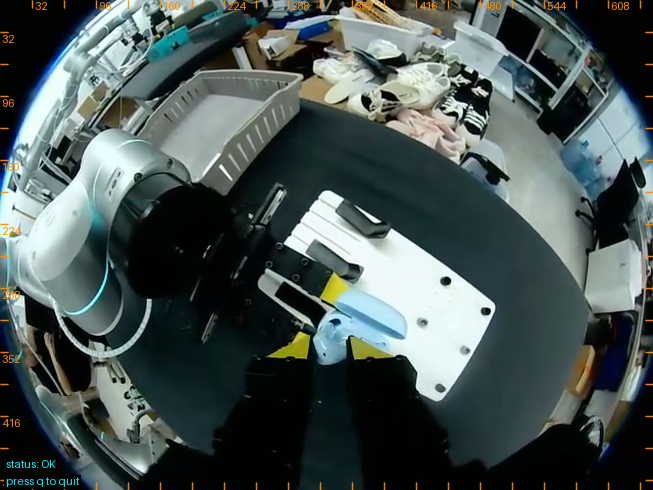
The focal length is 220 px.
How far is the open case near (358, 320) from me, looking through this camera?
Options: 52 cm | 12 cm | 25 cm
12 cm
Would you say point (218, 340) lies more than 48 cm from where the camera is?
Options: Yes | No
No
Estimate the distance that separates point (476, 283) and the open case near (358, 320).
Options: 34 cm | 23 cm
23 cm
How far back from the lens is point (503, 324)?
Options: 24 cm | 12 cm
24 cm
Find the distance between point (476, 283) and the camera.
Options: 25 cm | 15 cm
25 cm
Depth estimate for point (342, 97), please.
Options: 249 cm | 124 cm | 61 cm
61 cm
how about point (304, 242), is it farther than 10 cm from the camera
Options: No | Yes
Yes
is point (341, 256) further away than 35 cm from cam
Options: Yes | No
No
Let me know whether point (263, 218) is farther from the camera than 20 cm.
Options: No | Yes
No
